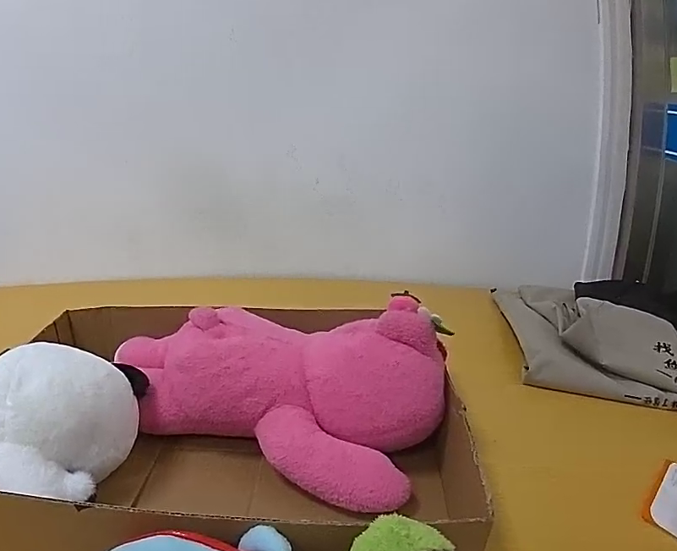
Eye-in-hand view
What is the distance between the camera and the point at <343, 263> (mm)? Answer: approximately 1014 millimetres
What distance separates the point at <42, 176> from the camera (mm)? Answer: approximately 931 millimetres
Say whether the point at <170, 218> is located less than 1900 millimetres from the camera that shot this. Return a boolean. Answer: true
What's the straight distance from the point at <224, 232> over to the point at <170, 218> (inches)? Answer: approximately 4 inches
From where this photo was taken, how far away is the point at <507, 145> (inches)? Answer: approximately 38 inches
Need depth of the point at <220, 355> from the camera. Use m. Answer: approximately 0.45 metres
